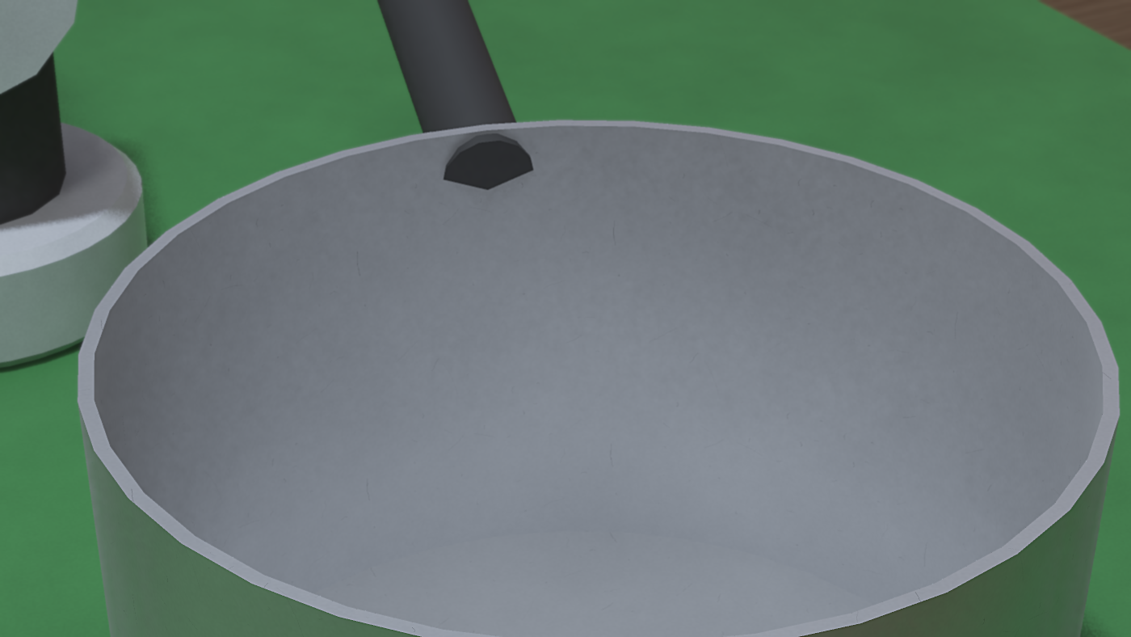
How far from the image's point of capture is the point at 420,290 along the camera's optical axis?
0.561m

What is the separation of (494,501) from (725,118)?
0.268 m

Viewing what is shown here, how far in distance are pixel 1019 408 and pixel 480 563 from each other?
148 millimetres

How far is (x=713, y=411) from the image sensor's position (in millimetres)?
580

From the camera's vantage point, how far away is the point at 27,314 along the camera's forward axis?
0.668 meters

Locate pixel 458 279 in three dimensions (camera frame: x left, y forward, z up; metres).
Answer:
(0.025, 0.563, 0.009)

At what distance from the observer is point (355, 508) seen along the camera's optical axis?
1.894 ft

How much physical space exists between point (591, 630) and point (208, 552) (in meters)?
0.181

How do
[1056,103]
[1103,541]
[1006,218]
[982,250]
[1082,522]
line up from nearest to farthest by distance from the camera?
[1082,522] → [982,250] → [1103,541] → [1006,218] → [1056,103]

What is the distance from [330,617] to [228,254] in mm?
149

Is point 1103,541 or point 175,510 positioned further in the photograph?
point 1103,541

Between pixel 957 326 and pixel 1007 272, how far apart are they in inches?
0.96

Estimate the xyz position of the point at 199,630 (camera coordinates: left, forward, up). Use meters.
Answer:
(0.063, 0.412, -0.054)

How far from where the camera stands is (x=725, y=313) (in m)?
0.567

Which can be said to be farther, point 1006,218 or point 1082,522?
point 1006,218

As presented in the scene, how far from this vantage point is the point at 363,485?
57.6 cm

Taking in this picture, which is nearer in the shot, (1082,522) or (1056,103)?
(1082,522)

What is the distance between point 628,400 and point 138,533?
19.0cm

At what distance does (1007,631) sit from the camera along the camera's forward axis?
41.4 centimetres

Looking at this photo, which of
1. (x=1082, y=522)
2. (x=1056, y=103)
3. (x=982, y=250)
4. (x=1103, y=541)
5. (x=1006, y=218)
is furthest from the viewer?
(x=1056, y=103)

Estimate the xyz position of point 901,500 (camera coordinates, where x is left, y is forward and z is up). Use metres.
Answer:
(-0.078, 0.558, -0.042)

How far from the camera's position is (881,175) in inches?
20.85

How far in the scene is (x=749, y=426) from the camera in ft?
1.898
